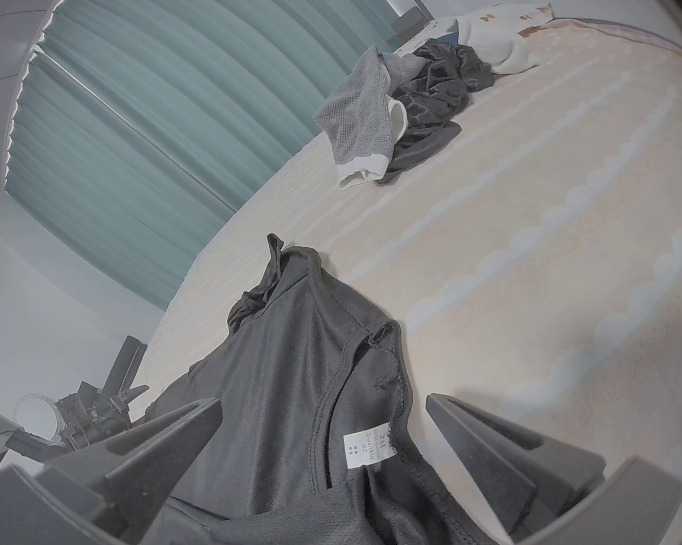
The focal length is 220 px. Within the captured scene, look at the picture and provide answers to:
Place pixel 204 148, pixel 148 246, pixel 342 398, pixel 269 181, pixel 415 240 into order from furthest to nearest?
pixel 148 246
pixel 204 148
pixel 269 181
pixel 415 240
pixel 342 398

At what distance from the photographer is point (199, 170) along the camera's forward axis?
1313 mm

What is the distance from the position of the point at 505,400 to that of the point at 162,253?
231.0 centimetres

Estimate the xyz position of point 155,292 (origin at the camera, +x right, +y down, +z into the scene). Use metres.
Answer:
(-1.981, 0.189, 1.918)

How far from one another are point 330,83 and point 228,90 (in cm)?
62.5

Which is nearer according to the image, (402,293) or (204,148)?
(402,293)

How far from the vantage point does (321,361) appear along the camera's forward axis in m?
0.17

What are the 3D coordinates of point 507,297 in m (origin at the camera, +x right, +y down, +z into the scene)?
(0.097, 0.013, 0.115)

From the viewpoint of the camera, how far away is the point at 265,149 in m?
1.33

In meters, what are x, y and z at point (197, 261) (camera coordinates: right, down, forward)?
(-0.879, -0.081, 1.214)

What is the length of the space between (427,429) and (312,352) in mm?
105

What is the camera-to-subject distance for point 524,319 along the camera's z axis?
0.10m

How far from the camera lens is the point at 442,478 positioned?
3.09 inches

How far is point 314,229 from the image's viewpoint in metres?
0.33

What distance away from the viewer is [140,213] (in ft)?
4.54

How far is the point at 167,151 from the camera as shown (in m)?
1.17

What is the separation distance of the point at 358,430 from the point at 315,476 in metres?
0.04

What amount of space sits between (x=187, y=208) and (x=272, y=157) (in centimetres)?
76.6

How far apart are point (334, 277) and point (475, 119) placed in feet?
0.92

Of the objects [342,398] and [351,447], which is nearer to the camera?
[351,447]

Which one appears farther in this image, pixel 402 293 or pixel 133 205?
pixel 133 205

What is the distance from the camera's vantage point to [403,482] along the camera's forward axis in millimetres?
82

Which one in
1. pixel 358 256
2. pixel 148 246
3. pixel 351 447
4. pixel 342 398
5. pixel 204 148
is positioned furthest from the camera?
pixel 148 246
